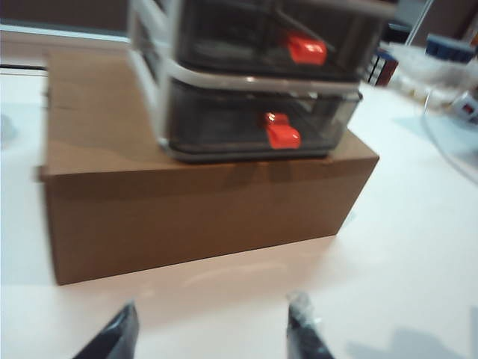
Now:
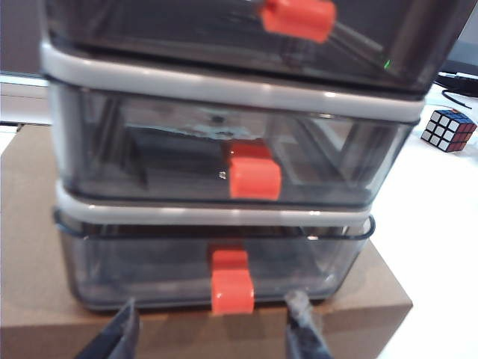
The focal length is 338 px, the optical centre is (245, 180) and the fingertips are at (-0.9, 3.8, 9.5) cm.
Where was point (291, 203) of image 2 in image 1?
[316, 77]
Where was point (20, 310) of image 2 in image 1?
[136, 162]
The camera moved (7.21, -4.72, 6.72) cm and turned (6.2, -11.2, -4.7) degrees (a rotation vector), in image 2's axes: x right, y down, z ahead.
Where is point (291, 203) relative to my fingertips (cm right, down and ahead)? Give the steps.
Match in image 1: (316, 77)
Lens distortion: small
Corrected for the turn = (316, 77) rotated by (-6.2, 11.2, 4.7) degrees = (393, 120)
Parallax in x = 393 - 291 = 102 px
Pixels from centre = 393 - 245 = 148 px
Depth = (focal length * move right - pixels from centre * move ahead) / parallax = (338 * 7.21 - 148 * 6.72) / 102 = (2436.98 - 994.56) / 102 = 1442.42 / 102 = 14.1 cm
Right of the camera = (x - centre x) * depth / focal length = (291 - 245) * 14.1 / 338 = 1.9 cm
Down from the camera = (y - centre y) * depth / focal length = (203 - 180) * 14.1 / 338 = 1.0 cm
From the fingertips = (right, down, depth) - fingertips = (1.9, 1.0, 14.1) - (-0.9, 3.8, 9.5) = (2.8, -2.8, 4.6) cm
If I closed now, would that point be between the fingertips? no
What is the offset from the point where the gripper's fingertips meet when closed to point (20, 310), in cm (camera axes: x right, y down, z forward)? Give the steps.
Match in image 1: (136, 162)
Lens distortion: small
Corrected for the turn = (136, 162) rotated by (-6.2, 11.2, 4.7) degrees = (206, 193)
Parallax in x = 206 - 20 = 186 px
Pixels from centre = 206 - 245 = -39 px
Depth = (focal length * move right - pixels from centre * move ahead) / parallax = (338 * 7.21 - (-39) * 6.72) / 186 = (2436.98 - (-262.08)) / 186 = 2699.06 / 186 = 14.5 cm
Right of the camera = (x - centre x) * depth / focal length = (20 - 245) * 14.5 / 338 = -9.7 cm
Down from the camera = (y - centre y) * depth / focal length = (310 - 180) * 14.5 / 338 = 5.6 cm
From the fingertips = (right, down, depth) - fingertips = (-9.7, 5.6, 14.5) - (-0.9, 3.8, 9.5) = (-8.8, 1.8, 5.0) cm
If I closed now, would that point be between the fingertips? no
